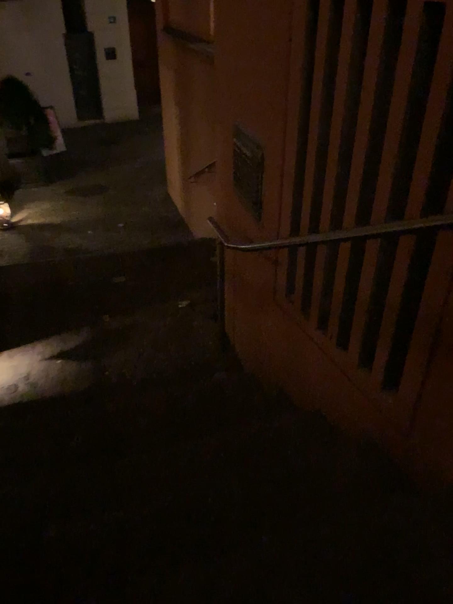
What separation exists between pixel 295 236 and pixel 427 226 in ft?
2.30

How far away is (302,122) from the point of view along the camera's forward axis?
1.80 m

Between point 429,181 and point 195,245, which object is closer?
point 429,181

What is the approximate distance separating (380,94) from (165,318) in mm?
2518

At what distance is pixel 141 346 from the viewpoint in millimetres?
3375

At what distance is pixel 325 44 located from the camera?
163cm

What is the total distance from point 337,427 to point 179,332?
1757mm

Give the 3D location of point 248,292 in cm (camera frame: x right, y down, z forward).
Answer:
(12, -2, 262)

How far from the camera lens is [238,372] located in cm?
296

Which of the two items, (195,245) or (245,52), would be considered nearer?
(245,52)

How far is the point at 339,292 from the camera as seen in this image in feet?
5.99

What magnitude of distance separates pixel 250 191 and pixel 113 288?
2033mm

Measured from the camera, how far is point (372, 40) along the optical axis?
55.9 inches

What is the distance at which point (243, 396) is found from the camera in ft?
8.25

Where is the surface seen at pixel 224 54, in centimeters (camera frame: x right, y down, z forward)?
(-1, -122, 253)

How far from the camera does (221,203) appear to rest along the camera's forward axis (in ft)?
9.23

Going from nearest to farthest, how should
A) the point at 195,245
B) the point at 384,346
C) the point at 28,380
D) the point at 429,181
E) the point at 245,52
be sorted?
the point at 429,181 → the point at 384,346 → the point at 245,52 → the point at 28,380 → the point at 195,245

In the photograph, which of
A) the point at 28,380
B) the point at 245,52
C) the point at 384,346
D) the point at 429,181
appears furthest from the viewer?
the point at 28,380

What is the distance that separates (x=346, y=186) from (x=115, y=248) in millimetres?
3417

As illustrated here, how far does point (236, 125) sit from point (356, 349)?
1337 mm

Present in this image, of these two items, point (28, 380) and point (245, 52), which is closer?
point (245, 52)

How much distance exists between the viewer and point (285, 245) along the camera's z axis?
206 cm

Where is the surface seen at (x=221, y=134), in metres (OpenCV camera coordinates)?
(-0.02, -0.86, 2.66)
